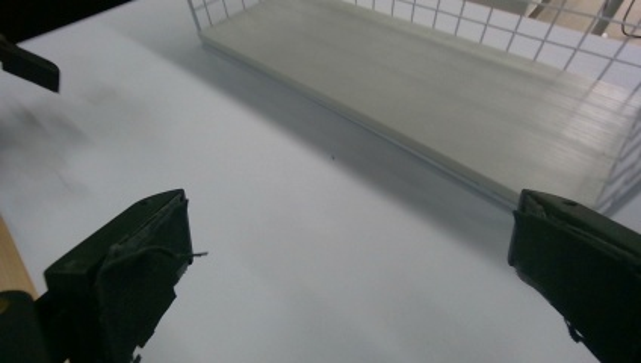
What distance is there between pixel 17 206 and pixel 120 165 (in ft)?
0.24

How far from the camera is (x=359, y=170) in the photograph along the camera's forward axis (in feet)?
0.80

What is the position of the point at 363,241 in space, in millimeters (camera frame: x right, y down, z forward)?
(28, 37, 209)

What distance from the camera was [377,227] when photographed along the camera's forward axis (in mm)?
214

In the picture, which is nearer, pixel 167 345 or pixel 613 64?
pixel 167 345

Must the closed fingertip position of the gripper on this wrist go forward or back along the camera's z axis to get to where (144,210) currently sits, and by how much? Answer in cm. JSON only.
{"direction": "back", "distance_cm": 3.6}

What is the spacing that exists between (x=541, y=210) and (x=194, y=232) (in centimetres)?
20.1

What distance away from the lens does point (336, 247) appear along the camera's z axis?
0.21 meters

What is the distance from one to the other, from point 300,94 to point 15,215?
0.787 feet

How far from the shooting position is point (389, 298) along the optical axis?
18.5cm

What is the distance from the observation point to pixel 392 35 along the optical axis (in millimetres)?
331

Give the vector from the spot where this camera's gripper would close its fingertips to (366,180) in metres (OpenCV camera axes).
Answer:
(0.025, -0.009, 0.126)

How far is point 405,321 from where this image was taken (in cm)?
17.7

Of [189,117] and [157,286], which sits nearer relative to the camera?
[157,286]

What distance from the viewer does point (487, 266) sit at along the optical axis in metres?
0.19

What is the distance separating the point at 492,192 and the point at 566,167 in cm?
5.3

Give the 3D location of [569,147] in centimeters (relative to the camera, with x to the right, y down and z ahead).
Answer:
(17.5, -2.4, 22.7)

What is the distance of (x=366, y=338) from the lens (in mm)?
173

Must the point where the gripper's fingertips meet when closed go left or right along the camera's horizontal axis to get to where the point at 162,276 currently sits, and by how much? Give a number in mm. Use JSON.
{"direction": "left", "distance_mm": 45}

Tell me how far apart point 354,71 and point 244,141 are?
11.7cm

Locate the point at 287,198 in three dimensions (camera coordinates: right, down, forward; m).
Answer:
(-0.022, 0.012, 0.233)

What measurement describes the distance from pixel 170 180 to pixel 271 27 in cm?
20.9

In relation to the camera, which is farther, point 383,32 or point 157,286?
point 383,32

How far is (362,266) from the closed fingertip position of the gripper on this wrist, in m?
0.10

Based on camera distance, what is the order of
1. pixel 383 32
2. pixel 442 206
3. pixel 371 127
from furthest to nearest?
pixel 383 32 → pixel 371 127 → pixel 442 206

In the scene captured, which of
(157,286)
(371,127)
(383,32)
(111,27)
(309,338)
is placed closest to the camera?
(157,286)

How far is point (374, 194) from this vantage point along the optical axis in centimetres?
23.0
